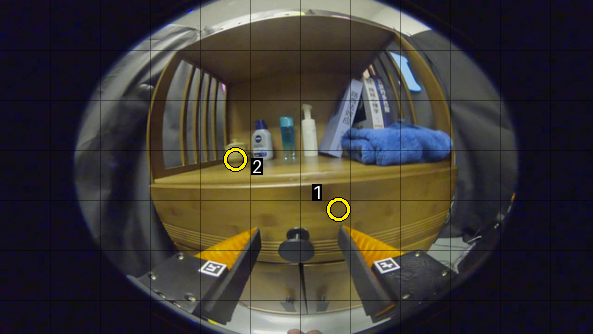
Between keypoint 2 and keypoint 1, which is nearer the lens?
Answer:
Keypoint 1.
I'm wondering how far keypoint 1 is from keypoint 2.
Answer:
364 millimetres.
